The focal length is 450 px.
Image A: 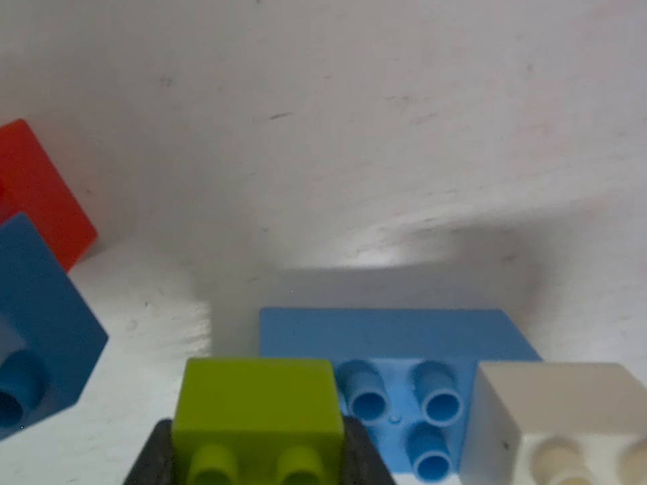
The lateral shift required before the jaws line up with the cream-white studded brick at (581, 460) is 6 cm to the right.
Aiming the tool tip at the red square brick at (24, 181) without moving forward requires 5 cm to the left and 5 cm up.
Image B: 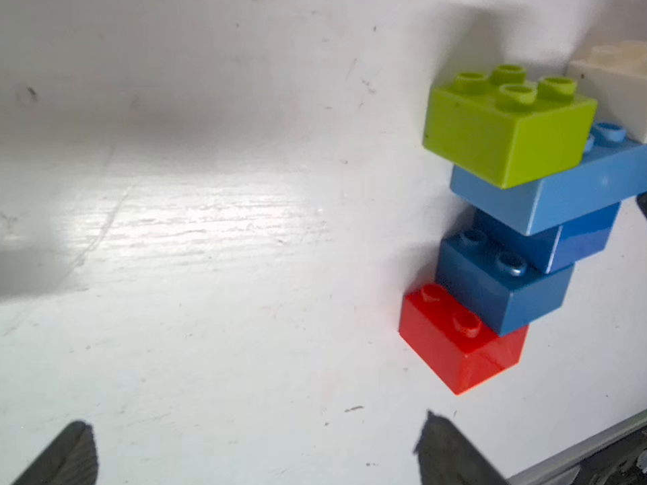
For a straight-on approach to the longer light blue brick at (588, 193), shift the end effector 10 cm to the right and 2 cm up.
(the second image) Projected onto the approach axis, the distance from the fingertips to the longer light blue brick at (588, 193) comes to 6 cm.
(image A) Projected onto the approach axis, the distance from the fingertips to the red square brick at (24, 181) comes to 2 cm.
